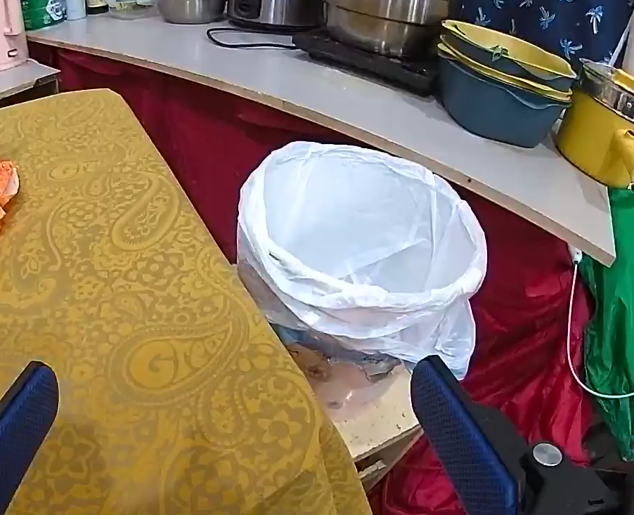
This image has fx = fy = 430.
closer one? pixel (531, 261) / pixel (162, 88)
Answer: Of pixel (531, 261) and pixel (162, 88), nearest the camera position is pixel (531, 261).
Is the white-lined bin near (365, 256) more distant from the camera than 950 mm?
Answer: No
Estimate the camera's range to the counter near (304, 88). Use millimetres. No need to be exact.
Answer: Seen from the camera, the counter near (304, 88) lies at a depth of 644 mm.
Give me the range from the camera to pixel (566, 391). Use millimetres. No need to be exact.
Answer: Looking through the camera, pixel (566, 391) is about 625 mm away.
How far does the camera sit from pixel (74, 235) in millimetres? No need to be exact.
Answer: The depth of pixel (74, 235) is 360 mm.
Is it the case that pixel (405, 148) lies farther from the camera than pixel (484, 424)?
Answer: Yes
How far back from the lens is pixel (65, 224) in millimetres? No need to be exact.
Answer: The estimated depth of pixel (65, 224) from the camera is 368 mm.
